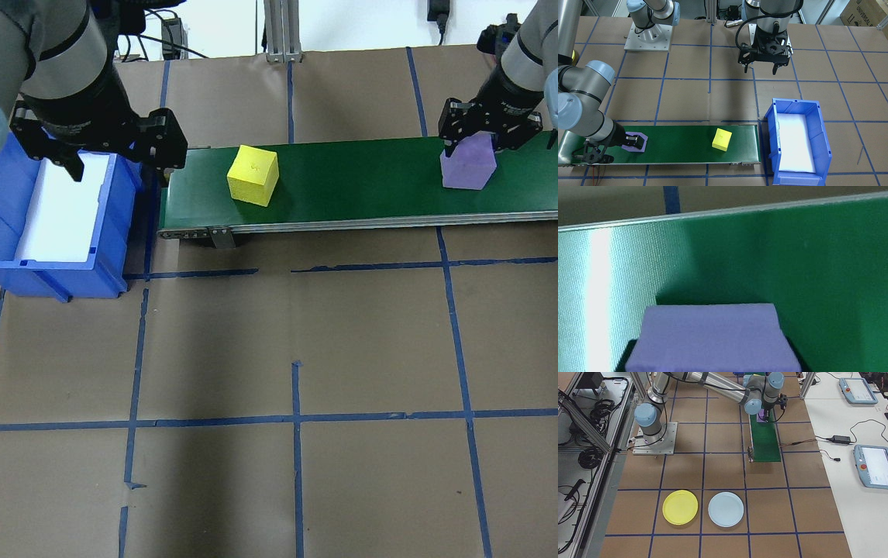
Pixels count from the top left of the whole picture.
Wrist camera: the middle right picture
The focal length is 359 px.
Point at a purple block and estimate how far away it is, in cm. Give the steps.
Position in the image: (714, 347)
Edge pixels: (629, 358), (796, 358)
Span in pixels = 796 − 629 = 167 px
Actual span ≈ 6.1 cm
Distance = focal length × actual span / span in pixels = 359 × 6.1 / 167 = 13.1 cm
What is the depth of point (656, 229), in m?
0.17
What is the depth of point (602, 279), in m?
0.18
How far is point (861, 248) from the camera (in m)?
0.16
